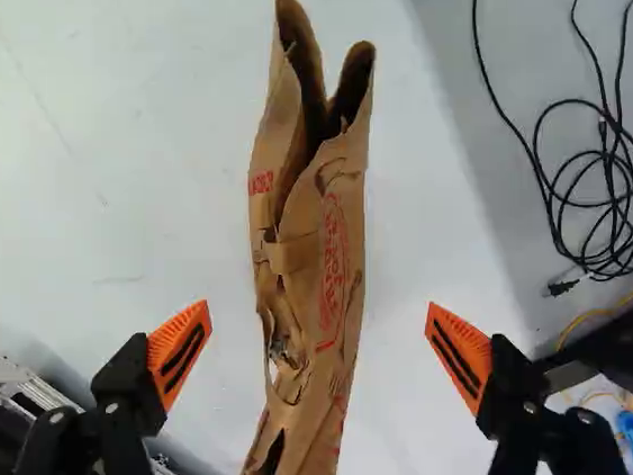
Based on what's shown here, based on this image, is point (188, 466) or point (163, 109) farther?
point (188, 466)

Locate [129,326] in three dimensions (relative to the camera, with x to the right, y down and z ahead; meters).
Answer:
(-0.327, 0.157, 0.463)

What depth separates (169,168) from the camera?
0.44 meters

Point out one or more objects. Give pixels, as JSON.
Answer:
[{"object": "brown paper bag", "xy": [336, 240]}]

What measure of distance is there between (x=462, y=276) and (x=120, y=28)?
27.64 inches

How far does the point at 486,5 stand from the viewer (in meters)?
0.46

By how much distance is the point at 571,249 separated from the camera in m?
0.54

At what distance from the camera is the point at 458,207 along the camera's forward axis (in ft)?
1.64

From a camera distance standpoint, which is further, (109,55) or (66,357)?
(66,357)

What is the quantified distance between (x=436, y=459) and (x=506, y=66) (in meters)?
0.81

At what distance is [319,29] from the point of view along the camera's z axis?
1.435 ft

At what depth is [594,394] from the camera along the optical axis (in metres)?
0.60

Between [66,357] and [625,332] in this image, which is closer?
[66,357]

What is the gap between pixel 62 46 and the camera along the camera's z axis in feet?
1.32

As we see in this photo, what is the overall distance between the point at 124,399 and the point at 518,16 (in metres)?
0.72

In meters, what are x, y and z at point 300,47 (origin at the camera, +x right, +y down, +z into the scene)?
(-0.008, -0.096, 0.141)

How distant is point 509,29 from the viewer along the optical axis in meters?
0.47

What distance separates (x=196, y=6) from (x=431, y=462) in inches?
38.16
